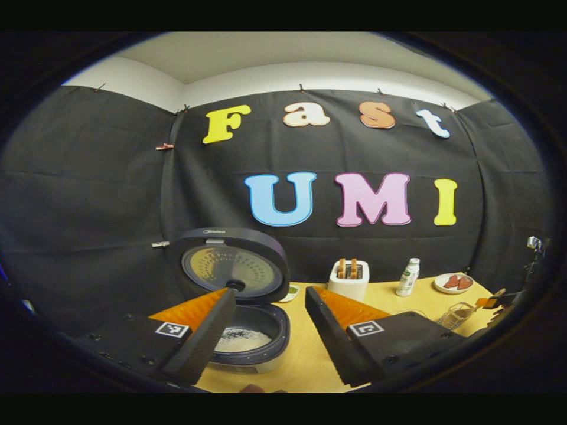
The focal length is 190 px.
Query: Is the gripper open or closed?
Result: The gripper is open, with a wide gap between its two fingers.
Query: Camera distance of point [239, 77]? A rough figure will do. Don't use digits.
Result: nine hundred fifty-three millimetres
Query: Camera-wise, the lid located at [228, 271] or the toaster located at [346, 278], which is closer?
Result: the lid
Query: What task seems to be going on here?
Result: opening or closing a rice cooker
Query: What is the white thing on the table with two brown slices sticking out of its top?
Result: a toaster
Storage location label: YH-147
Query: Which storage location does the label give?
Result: The label gives storage location YH-147.
